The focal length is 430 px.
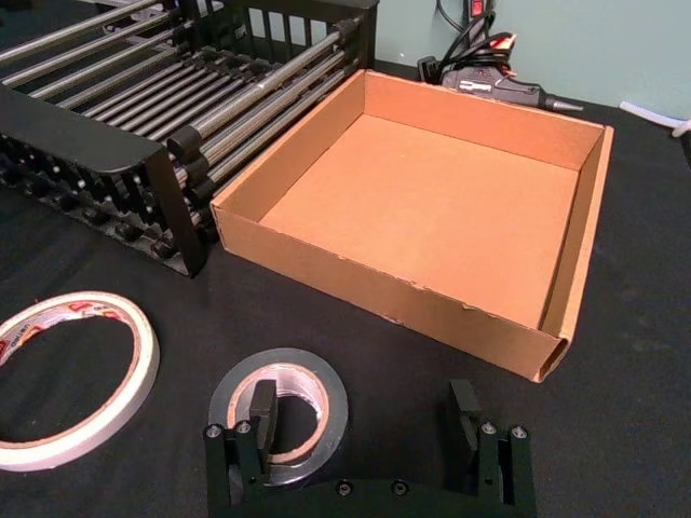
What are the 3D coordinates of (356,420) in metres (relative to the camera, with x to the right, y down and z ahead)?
(0.004, 0.074, 0.202)

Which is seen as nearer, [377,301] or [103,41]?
[377,301]

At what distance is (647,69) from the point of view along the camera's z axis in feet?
1.19

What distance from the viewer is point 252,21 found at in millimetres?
511

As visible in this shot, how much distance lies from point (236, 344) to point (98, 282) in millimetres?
104

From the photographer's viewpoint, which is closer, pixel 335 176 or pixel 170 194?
pixel 170 194

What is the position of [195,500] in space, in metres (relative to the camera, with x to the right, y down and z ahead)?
(-0.065, 0.100, 0.179)

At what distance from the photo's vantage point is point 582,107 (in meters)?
0.37

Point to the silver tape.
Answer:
[283, 403]

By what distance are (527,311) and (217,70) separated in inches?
14.54

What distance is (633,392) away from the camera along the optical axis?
0.687ft

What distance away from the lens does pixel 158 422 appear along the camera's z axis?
0.660ft

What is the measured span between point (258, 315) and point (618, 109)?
1.248 feet

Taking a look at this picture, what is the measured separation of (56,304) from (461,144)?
0.31 m

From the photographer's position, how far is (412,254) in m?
0.27

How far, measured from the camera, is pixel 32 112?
0.22 m

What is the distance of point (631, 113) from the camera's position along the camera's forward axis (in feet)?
1.27

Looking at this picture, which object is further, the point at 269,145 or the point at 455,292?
the point at 269,145
